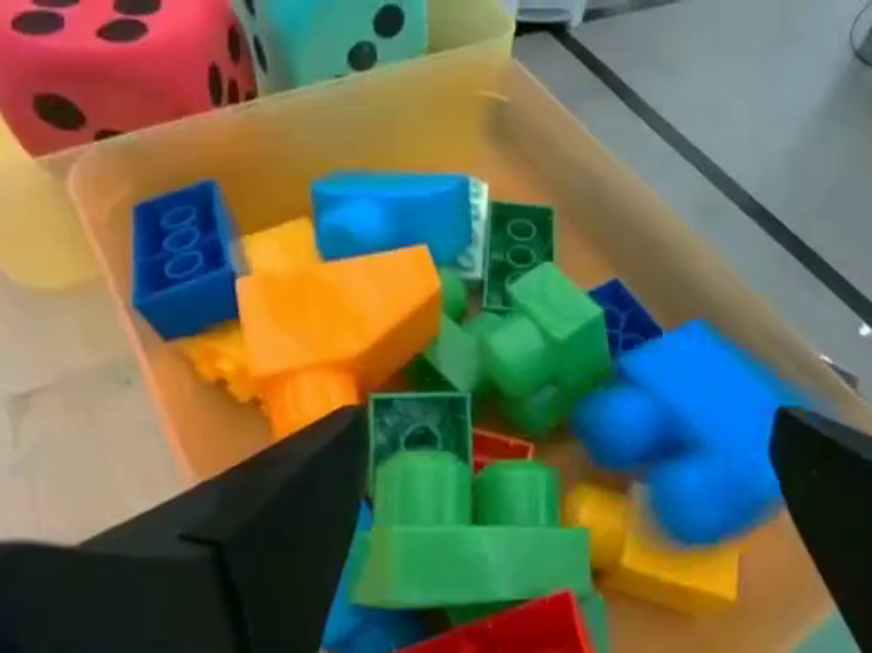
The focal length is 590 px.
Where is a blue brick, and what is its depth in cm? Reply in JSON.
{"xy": [690, 433], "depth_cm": 18.7}
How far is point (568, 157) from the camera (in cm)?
27.0
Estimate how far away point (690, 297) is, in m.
0.241
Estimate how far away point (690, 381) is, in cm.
19.6
